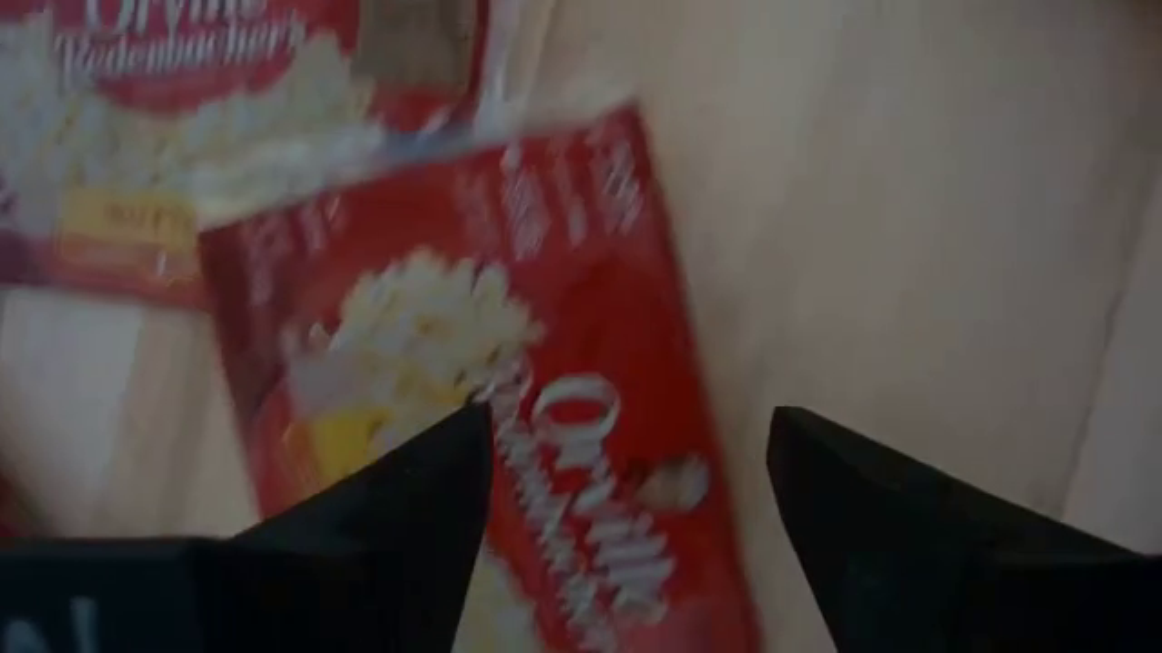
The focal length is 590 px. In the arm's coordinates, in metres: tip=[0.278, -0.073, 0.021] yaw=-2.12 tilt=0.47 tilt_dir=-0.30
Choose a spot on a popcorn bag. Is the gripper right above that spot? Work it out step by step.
Popcorn bag: at (151, 84)
Where the gripper would land: (645, 425)
Error right in the image ~ -0.132 m
Error up in the image ~ 0.094 m
Image right, in the arm's axes = (cos(yaw), sin(yaw)) = (cos(-2.12), sin(-2.12)) = (-0.522, -0.853)
Image up, in the arm's axes = (-sin(yaw), cos(yaw)) = (0.853, -0.522)
Move = error right * image right + error up * image up = -0.132 * (-0.522, -0.853) + 0.094 * (0.853, -0.522) = (0.149, 0.064) m
Target = tip + move = (0.278, -0.073) + (0.149, 0.064) = (0.427, -0.009) m
Length of the move = sqrt(0.149**2 + 0.064**2) = 0.162 m
Lined up (within 0.02 m)? 0.162 >= 0.02, so no
